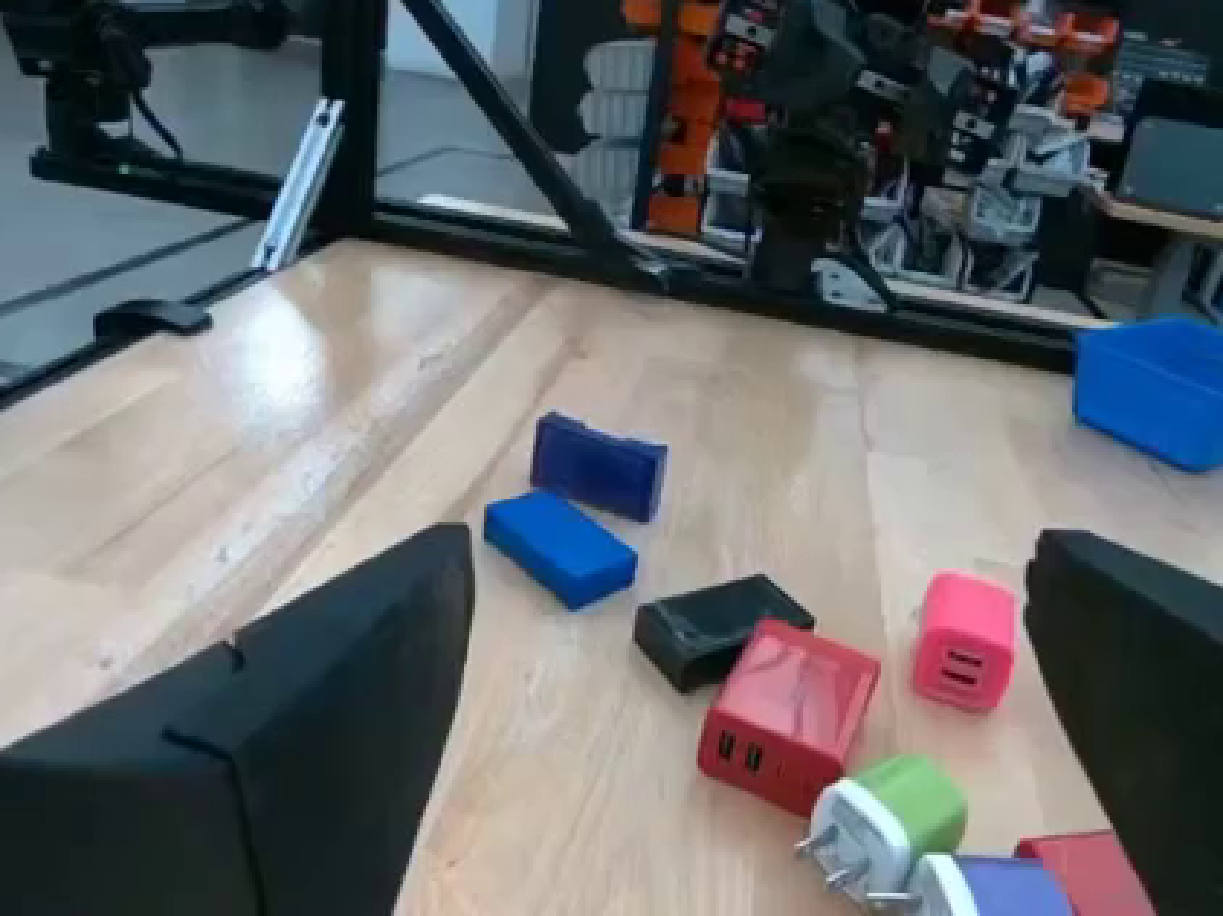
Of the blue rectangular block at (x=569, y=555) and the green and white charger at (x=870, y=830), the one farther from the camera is the blue rectangular block.
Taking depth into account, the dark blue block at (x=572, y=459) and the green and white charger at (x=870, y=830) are 8.9 inches apart.
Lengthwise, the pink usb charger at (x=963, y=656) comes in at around 1.9 inches.
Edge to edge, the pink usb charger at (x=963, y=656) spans 1.3 inches.
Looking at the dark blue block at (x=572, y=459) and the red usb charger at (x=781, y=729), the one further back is the dark blue block.
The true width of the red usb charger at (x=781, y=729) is 1.6 inches.
